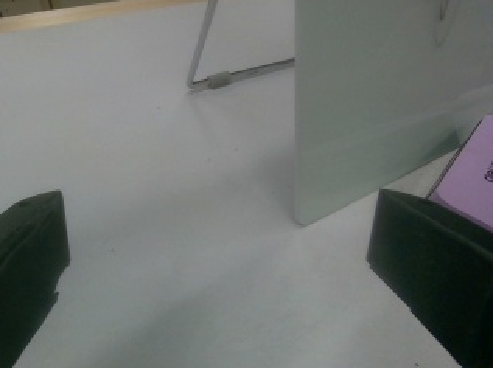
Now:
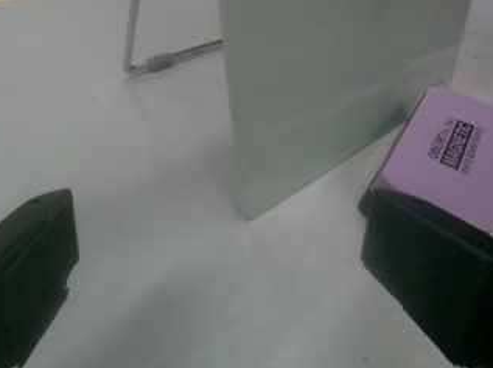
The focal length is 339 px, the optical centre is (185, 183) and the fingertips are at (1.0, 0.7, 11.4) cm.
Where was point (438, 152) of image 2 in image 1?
out of view
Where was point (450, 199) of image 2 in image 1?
out of view
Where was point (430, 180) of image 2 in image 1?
[485, 201]
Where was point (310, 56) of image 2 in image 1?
[372, 77]
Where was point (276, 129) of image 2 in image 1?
[335, 142]
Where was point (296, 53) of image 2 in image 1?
[359, 73]
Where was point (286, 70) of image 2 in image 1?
[350, 88]
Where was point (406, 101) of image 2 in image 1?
[459, 129]
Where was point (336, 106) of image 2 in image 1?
[392, 126]
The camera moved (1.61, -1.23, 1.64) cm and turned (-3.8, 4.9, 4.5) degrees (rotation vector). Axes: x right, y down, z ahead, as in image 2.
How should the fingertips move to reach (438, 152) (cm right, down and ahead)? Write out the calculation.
Same point in image 1: out of view, so can't triangulate
Depth: about 17.3 cm
Right of the camera: about 13.1 cm
Down from the camera: about -1.6 cm
Offset = (right, down, depth) - fingertips = (13.1, -1.6, 17.3) - (1.0, 0.7, 11.4) = (12.1, -2.3, 5.9) cm
Is that point where the fingertips would close? no
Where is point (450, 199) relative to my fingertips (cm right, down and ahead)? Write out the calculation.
Same point in image 1: out of view, so can't triangulate
Depth: about 15.3 cm
Right of the camera = (x - centre x) * depth / focal length = (450 - 185) * 15.3 / 339 = 12.0 cm
Down from the camera = (y - centre y) * depth / focal length = (199 - 183) * 15.3 / 339 = 0.7 cm
Offset = (right, down, depth) - fingertips = (12.0, 0.7, 15.3) - (1.0, 0.7, 11.4) = (11.0, 0.0, 3.9) cm
Is that point where the fingertips would close? no
